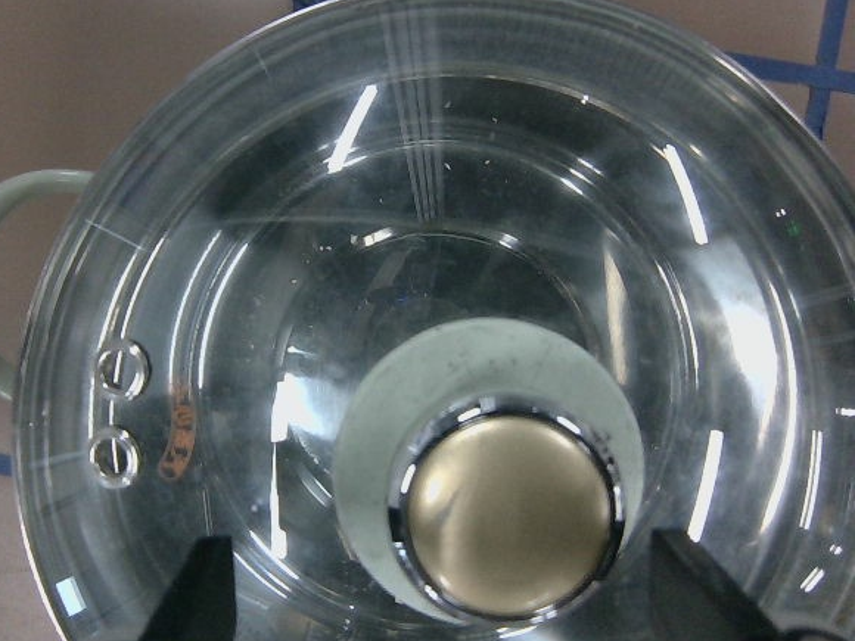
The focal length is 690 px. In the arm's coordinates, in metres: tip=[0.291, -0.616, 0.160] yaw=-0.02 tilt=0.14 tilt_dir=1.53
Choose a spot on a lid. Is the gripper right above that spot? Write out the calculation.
Lid: pixel (532, 168)
Where the gripper would land: (436, 547)
Gap right in the picture: about 0.042 m
Gap up in the picture: about 0.106 m
Picture right, in the arm's axes = (cos(yaw), sin(yaw)) = (cos(-0.02), sin(-0.02)) = (1.000, -0.020)
Picture up, in the arm's axes = (-sin(yaw), cos(yaw)) = (0.020, 1.000)
Move = gap right * picture right + gap up * picture up = 0.042 * (1.000, -0.020) + 0.106 * (0.020, 1.000) = (0.044, 0.105) m
Goal = tip + move = (0.291, -0.616) + (0.044, 0.105) = (0.335, -0.511) m
Length of the move = sqrt(0.044^2 + 0.105^2) = 0.114 m
Lined up (within 0.02 m)? 0.114 >= 0.02, so no
